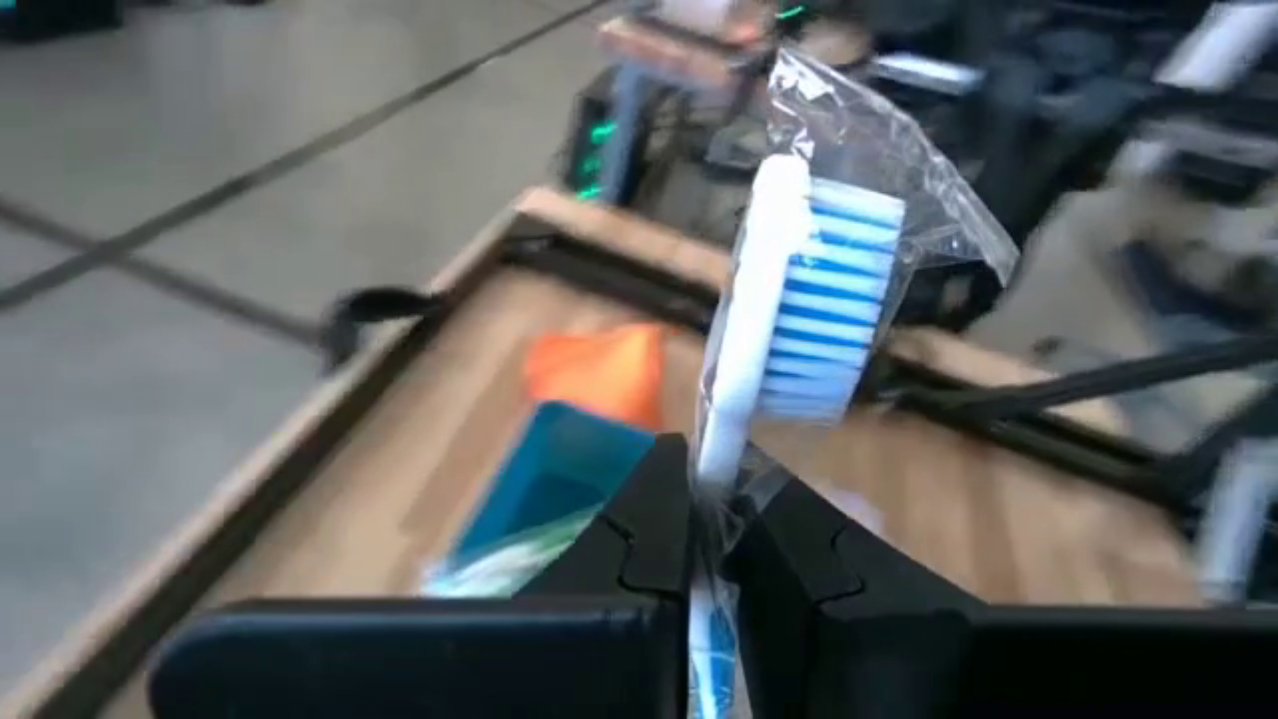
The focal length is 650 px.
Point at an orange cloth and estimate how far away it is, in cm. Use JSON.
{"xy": [588, 370], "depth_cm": 51.6}
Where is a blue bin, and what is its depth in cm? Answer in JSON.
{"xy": [580, 452], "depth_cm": 47.7}
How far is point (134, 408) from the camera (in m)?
1.402
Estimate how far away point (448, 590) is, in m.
0.325
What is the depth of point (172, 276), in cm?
173.0
